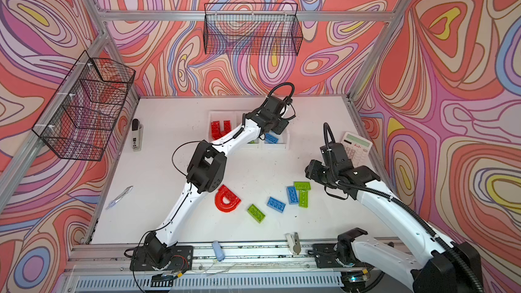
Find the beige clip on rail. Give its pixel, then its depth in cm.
(294, 246), 75.3 cm
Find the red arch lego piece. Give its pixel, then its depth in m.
(225, 201), 0.865 m
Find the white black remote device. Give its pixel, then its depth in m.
(137, 128), 1.041 m
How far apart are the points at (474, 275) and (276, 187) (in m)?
0.578
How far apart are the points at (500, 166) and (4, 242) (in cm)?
122.9
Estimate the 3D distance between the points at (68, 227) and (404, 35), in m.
1.427
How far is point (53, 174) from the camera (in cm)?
70.4
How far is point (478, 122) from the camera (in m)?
0.619
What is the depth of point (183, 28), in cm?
99.4
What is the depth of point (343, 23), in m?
0.981
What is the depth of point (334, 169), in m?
0.627
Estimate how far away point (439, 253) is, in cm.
40.8
